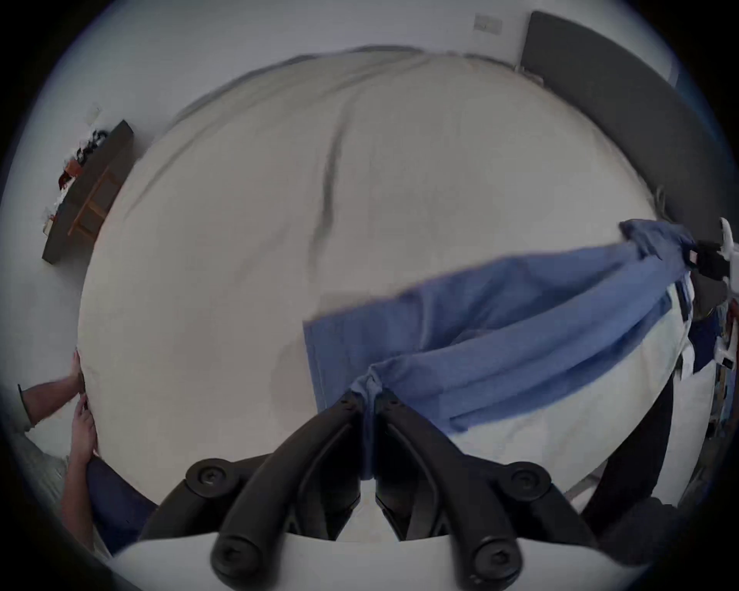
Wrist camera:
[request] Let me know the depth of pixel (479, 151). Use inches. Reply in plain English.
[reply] Looking through the camera, pixel (479, 151) is about 9.8 in away.
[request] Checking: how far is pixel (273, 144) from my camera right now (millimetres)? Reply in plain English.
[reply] The camera is separated from pixel (273, 144) by 276 mm.
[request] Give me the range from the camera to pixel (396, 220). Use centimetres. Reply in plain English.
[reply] Pixel (396, 220) lies at roughly 21.1 cm from the camera.
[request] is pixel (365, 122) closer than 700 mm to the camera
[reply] Yes.
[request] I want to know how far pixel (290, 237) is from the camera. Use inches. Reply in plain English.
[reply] The range from the camera to pixel (290, 237) is 8.3 in.
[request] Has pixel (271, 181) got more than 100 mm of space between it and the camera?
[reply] Yes.
